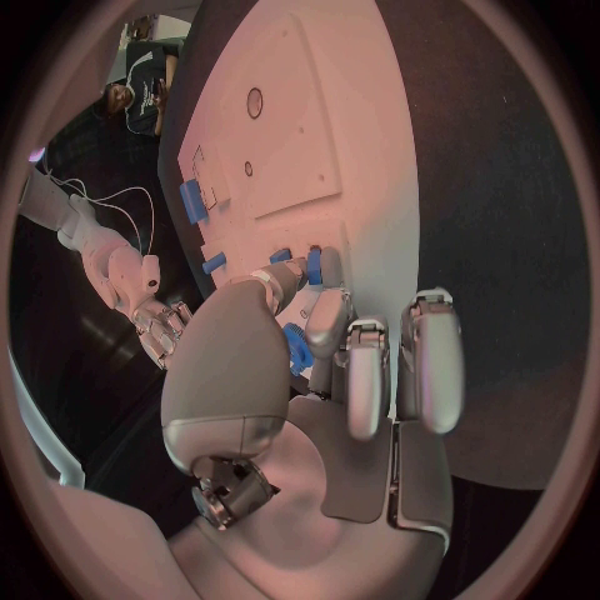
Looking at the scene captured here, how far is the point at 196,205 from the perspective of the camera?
0.232 metres

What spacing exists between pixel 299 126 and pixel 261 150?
43mm

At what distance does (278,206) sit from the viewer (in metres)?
0.141

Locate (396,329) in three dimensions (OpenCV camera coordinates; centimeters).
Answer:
(7.8, 1.8, 12.9)

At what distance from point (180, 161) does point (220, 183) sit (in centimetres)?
18.7

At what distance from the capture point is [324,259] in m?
0.125

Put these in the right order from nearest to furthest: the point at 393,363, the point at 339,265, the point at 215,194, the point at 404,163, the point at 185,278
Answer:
the point at 404,163
the point at 339,265
the point at 393,363
the point at 215,194
the point at 185,278

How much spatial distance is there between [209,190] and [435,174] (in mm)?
231

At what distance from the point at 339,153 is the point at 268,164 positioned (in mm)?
63

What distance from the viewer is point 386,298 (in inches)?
4.86

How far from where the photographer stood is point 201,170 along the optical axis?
176 millimetres

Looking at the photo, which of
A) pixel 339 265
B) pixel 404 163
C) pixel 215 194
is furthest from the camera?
pixel 215 194

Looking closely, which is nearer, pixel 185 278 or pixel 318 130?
pixel 318 130

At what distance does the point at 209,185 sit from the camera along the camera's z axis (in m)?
0.177

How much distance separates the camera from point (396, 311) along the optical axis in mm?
123

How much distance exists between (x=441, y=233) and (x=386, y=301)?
0.059 m

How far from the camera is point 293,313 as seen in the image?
22.3 centimetres

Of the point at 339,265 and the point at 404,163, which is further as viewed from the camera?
the point at 339,265

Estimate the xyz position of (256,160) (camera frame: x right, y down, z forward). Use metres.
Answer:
(-0.041, -0.101, 0.130)

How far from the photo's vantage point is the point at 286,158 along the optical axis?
111mm

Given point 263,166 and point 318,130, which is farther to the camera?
point 263,166

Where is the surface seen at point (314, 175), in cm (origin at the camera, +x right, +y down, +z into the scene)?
(0.8, -7.0, 10.6)

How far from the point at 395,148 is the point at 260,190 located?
118 mm
